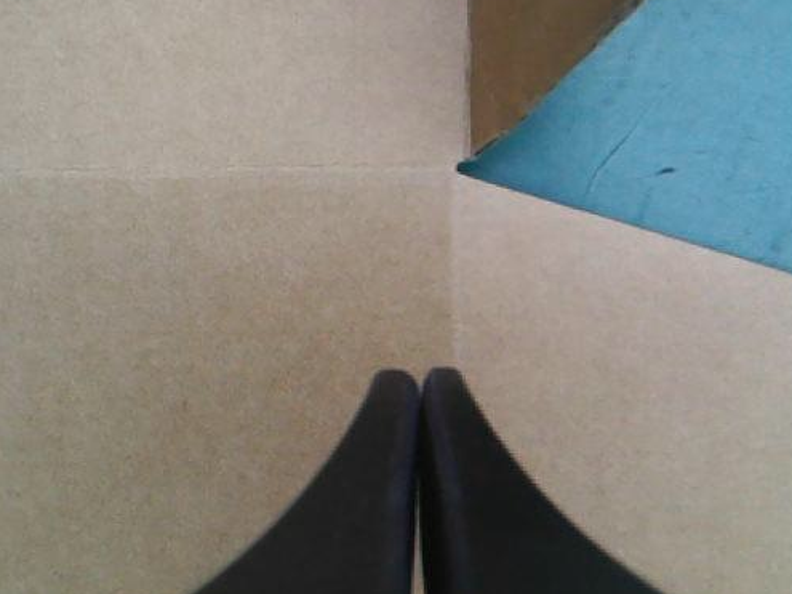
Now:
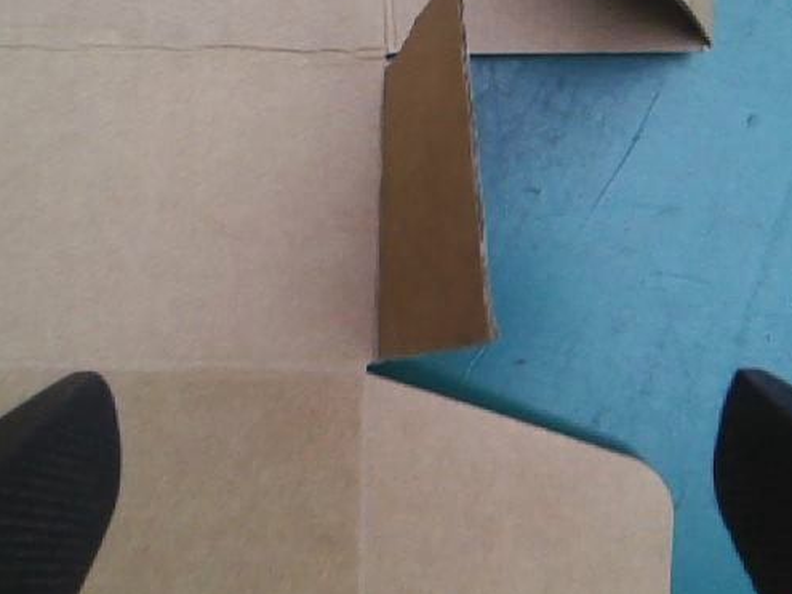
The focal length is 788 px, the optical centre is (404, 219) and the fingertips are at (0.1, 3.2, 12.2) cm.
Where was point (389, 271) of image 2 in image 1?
[486, 21]
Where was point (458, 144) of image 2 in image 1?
out of view
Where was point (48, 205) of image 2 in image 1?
out of view
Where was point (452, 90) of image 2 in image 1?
out of view
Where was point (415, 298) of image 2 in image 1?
[526, 25]
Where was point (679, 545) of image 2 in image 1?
out of view
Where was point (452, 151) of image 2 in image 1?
out of view
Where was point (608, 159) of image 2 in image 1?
out of view
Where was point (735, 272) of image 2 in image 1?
out of view
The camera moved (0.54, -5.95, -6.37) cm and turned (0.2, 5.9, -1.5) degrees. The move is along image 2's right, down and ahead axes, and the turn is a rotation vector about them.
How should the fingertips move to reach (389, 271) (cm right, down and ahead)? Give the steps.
Same point in image 1: (486, 21)
Lens distortion: small
Corrected for the turn = (486, 21) rotated by (-0.2, -5.9, 1.5) degrees = (410, 26)
Disparity in y = 26 − 271 = -245 px
Pixels from centre = 26 − 219 = -193 px
Depth = (focal length × move down − pixels from centre × move ahead) / disparity = (788 × (-5.95) − (-193) × (-6.37)) / (-245) = (-4688.6 − 1229.41) / (-245) = -5918.01 / (-245) = 24.2 cm
Right of the camera = (x − centre x) × depth / focal length = (389 − 404) × 24.2 / 788 = -0.5 cm
Down from the camera = (y − centre y) × depth / focal length = (271 − 219) × 24.2 / 788 = 1.6 cm
Offset = (right, down, depth) − fingertips = (-0.5, 1.6, 24.2) − (0.1, 3.2, 12.2) = (-0.6, -1.6, 12.0) cm
If I closed now, would that point be between the fingertips? no
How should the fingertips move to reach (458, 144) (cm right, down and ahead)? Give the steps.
Same point in image 1: out of view, so can't triangulate
Estimated depth ≈ 18.5 cm
Right of the camera = (x − centre x) × depth / focal length = (458 − 404) × 18.5 / 788 = 1.3 cm
Down from the camera = (y − centre y) × depth / focal length = (144 − 219) × 18.5 / 788 = -1.8 cm
Offset = (right, down, depth) − fingertips = (1.3, -1.8, 18.5) − (0.1, 3.2, 12.2) = (1.2, -5.0, 6.3) cm
If I closed now, would that point be between the fingertips? no
